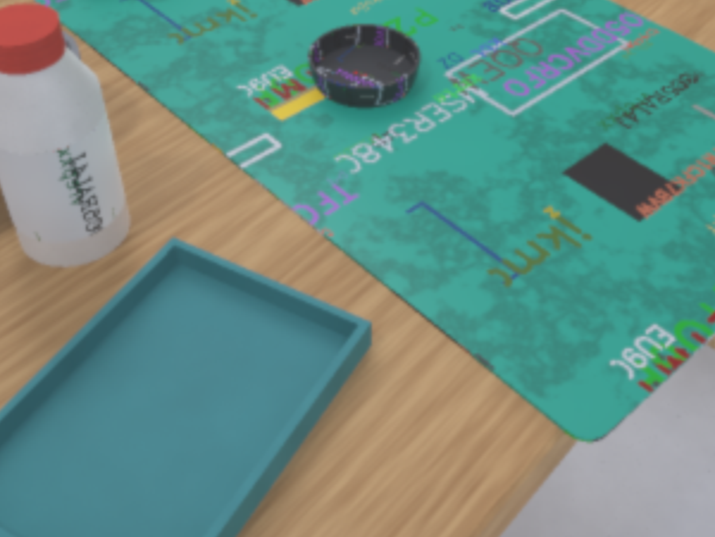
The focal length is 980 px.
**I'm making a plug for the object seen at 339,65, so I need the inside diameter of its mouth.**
about 5.6 centimeters

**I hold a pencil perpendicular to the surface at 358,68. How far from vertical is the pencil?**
about 0°

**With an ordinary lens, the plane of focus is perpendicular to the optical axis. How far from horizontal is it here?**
about 43°

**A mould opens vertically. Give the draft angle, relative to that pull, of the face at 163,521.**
about 90°

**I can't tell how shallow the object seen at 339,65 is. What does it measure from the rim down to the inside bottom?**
about 1.1 centimeters

